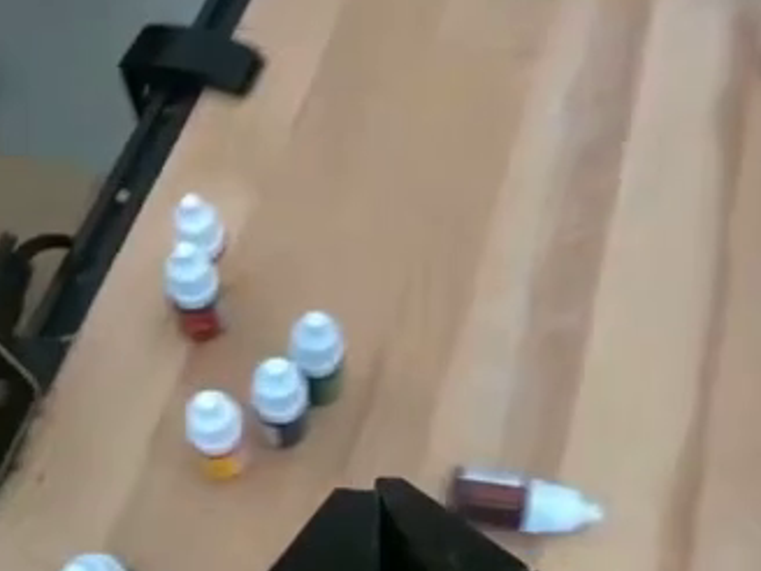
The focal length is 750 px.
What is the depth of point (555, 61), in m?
0.337
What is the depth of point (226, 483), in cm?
26.1
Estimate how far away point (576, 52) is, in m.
0.339
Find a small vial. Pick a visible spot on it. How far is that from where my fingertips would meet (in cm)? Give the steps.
Where the fingertips would meet: pixel (372, 503), depth: about 10.9 cm
Small vial: pixel (499, 500), depth: about 23.9 cm
Forward = object depth - fingertip depth = 23.9 - 10.9 = 13.0 cm
Right of the fingertips: about 5.3 cm
Down from the fingertips: about 2.1 cm
Distance = sqrt(forward^2 + right^2 + down^2) = sqrt(13.0^2 + 5.3^2 + 2.1^2) = 14.2 cm
